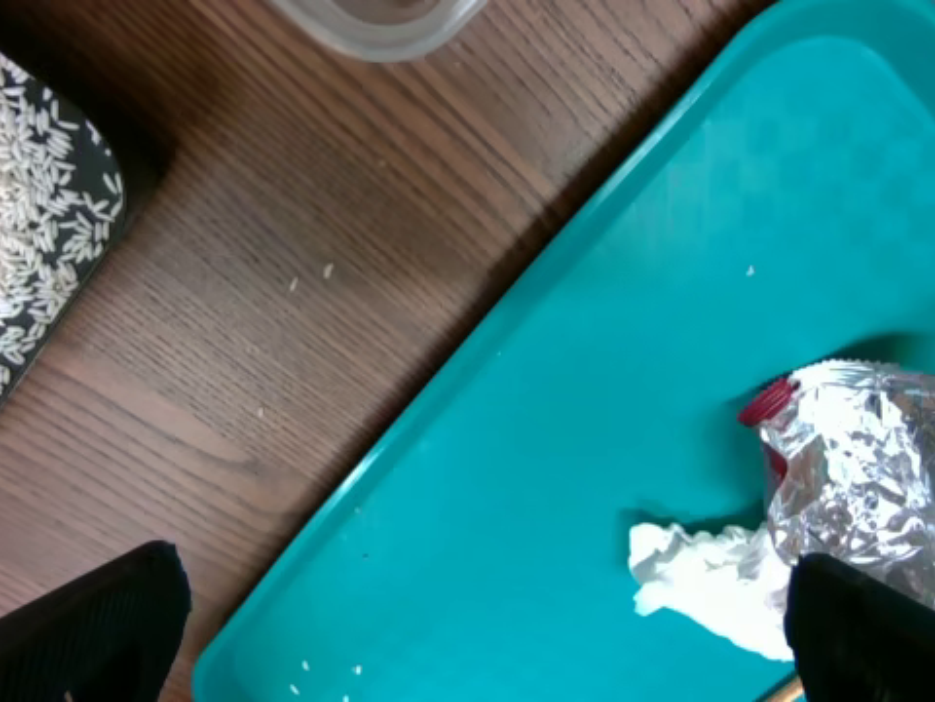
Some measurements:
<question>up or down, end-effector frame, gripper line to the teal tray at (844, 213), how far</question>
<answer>Up: 1.7 cm.</answer>
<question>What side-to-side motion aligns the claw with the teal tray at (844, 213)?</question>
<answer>Right: 12.9 cm.</answer>
